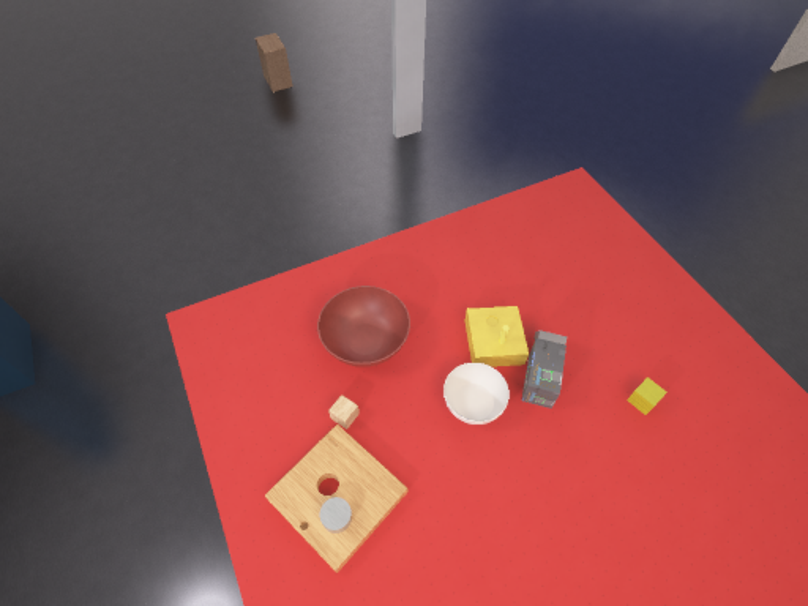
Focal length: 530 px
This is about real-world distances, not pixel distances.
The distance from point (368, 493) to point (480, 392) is 26.7 cm.
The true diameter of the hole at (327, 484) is 3.5 cm.
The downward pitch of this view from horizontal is 55 deg.
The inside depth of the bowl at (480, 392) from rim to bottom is 4.3 cm.
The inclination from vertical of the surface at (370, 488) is 90 deg.
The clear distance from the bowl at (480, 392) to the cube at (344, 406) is 14.9 cm.
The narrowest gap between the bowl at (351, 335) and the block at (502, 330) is 11.4 cm.
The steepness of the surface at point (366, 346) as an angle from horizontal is 1 deg.
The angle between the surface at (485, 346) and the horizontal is 0 deg.
